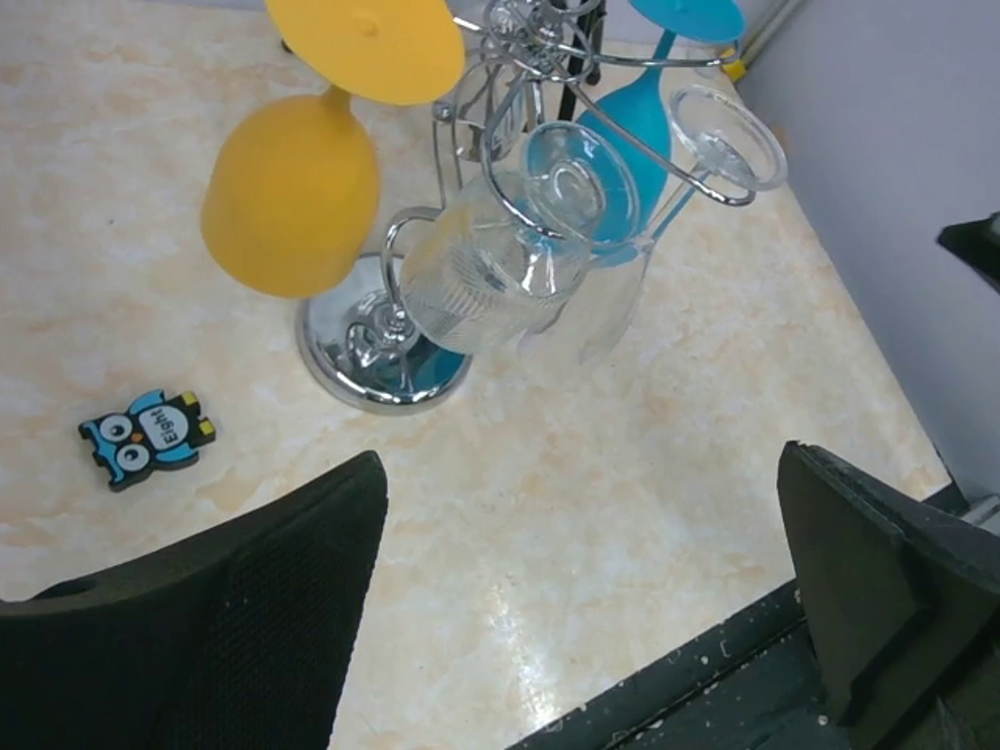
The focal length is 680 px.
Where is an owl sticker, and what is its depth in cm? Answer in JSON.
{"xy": [149, 438], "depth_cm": 44.7}
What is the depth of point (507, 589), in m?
0.54
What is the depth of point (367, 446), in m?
0.53
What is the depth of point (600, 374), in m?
0.67
